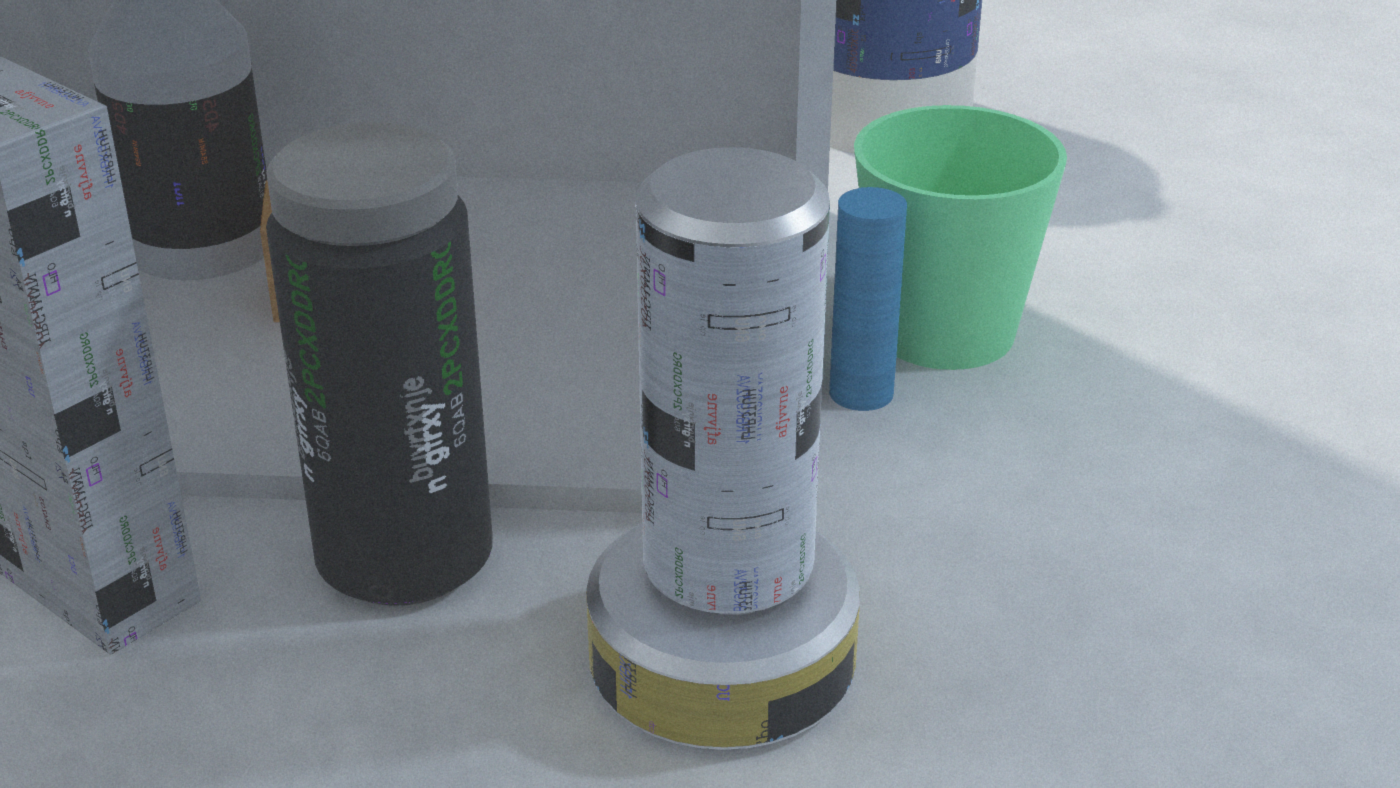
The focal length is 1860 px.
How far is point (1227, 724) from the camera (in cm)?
57.3
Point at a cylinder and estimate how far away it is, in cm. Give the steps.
Position in the image: (867, 297)
Endpoints: (858, 410), (873, 187)
Size in pixels = sqrt((873 - 858)**2 + (410 - 187)**2) = 224 px
Actual size ~ 8.7 cm
Depth = focal length * actual size / size in pixels = 1860 * 8.7 / 224 = 72.2 cm
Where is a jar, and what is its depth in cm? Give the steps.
Position in the image: (382, 359)
Endpoints: (358, 123), (398, 605)
Size in pixels = sqrt((398 - 358)**2 + (605 - 123)**2) = 484 px
Actual size ~ 15.7 cm
Depth = focal length * actual size / size in pixels = 1860 * 15.7 / 484 = 60.3 cm
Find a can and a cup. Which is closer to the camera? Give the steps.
Can: at (720, 657), depth ~ 54.6 cm
Cup: at (963, 236), depth ~ 69.6 cm
Depths: 54.6 < 69.6
Closer to the camera: can
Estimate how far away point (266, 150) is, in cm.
85.7
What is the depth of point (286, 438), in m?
0.682
